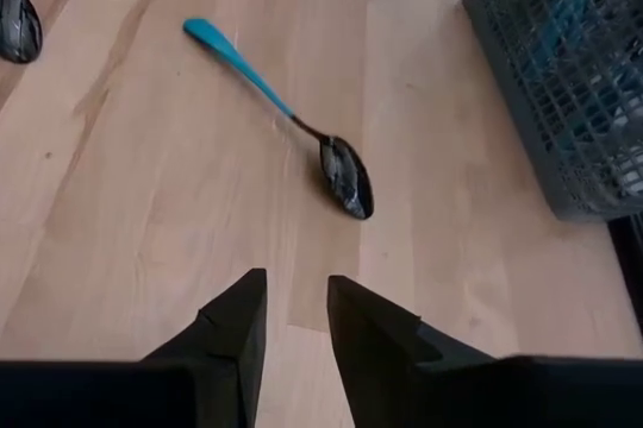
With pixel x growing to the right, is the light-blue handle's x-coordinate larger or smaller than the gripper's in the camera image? smaller
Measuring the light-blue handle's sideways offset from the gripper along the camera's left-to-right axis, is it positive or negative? negative
